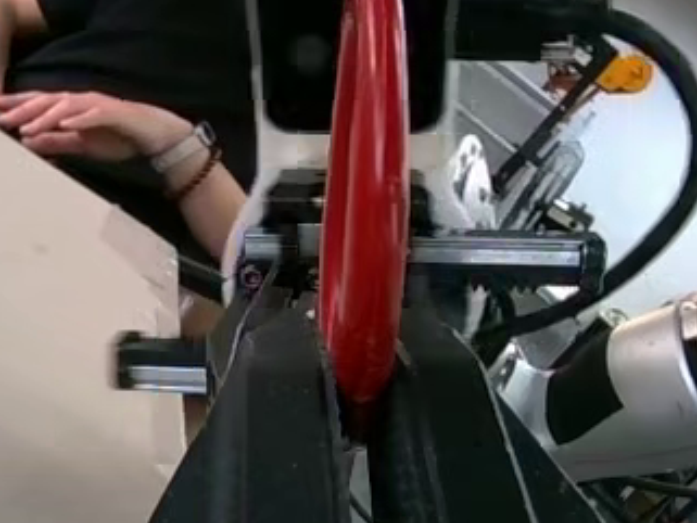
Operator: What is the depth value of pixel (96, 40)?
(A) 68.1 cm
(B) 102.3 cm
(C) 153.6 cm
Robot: B
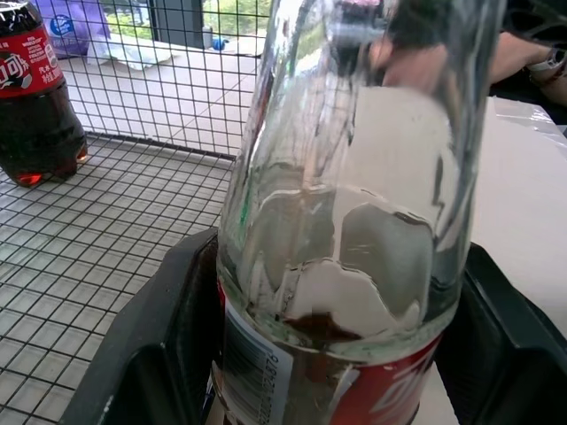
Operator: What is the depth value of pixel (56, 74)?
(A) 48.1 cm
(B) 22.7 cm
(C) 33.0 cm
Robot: B
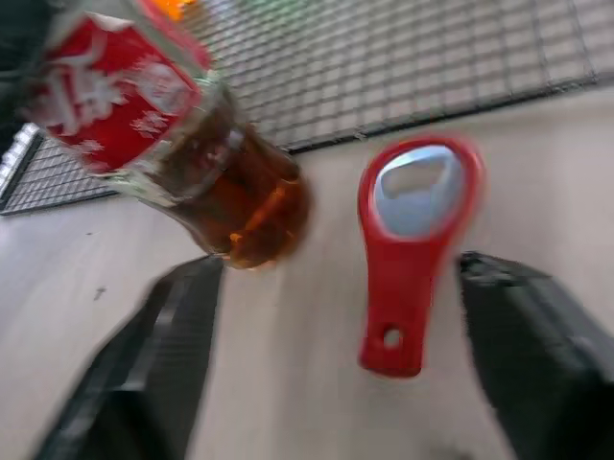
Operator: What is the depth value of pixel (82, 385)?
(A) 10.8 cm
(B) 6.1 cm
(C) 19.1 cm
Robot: B
